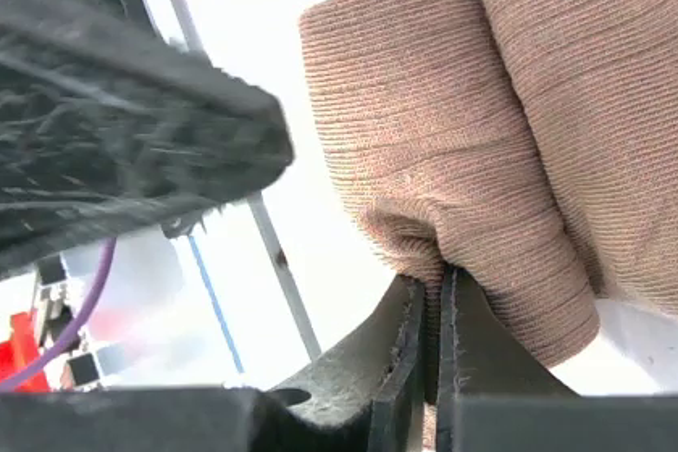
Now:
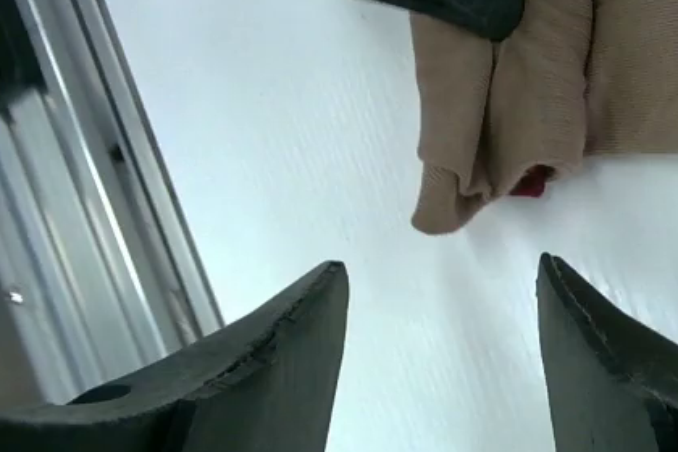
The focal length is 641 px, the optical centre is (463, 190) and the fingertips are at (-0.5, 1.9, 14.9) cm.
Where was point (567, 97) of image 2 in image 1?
[533, 248]
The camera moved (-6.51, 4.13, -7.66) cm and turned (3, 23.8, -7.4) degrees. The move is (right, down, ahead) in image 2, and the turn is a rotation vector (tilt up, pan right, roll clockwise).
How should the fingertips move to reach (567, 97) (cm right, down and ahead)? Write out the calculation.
In image 1: (533, 248)
Lens distortion: small
With the camera's turn undone = (533, 248) rotated by (-3, -23.8, 7.4) degrees = (249, 277)
Parallax in x = 249 - 567 = -318 px
Pixels from centre = 249 - 463 = -214 px
Depth = (focal length * move right - pixels from centre * move ahead) / parallax = (641 * (-6.51) - (-214) * (-7.66)) / (-318) = (-4172.91 - 1639.24) / (-318) = -5812.15 / (-318) = 18.3 cm
Right of the camera = (x - centre x) * depth / focal length = (567 - 463) * 18.3 / 641 = 3.0 cm
Down from the camera = (y - centre y) * depth / focal length = (97 - 190) * 18.3 / 641 = -2.7 cm
Offset = (right, down, depth) - fingertips = (3.0, -2.7, 18.3) - (-0.5, 1.9, 14.9) = (3.5, -4.6, 3.4) cm
Between the fingers? no
